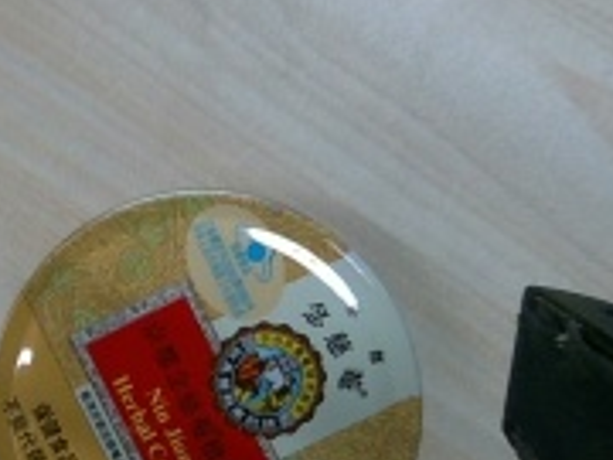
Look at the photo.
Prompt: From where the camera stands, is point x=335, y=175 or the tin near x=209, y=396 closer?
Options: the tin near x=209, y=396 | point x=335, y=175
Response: the tin near x=209, y=396

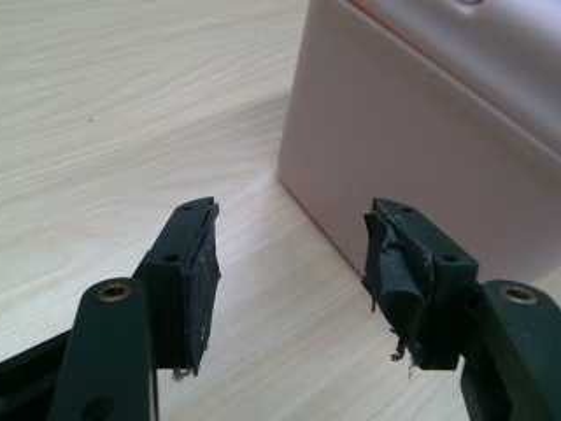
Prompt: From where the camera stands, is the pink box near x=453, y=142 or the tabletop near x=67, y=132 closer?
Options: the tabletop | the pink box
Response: the pink box

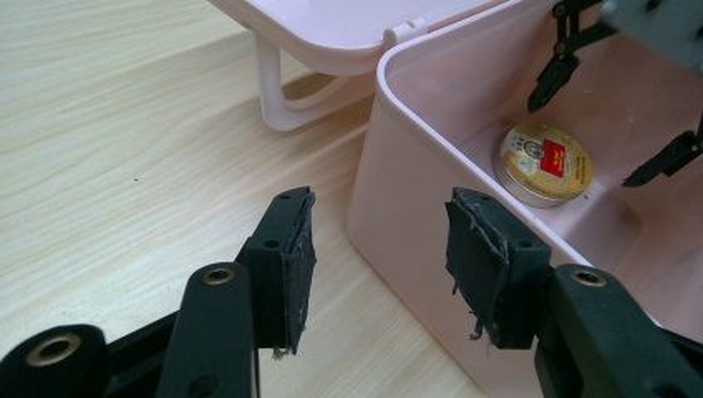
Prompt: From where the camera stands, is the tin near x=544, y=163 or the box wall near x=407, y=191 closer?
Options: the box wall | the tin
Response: the box wall

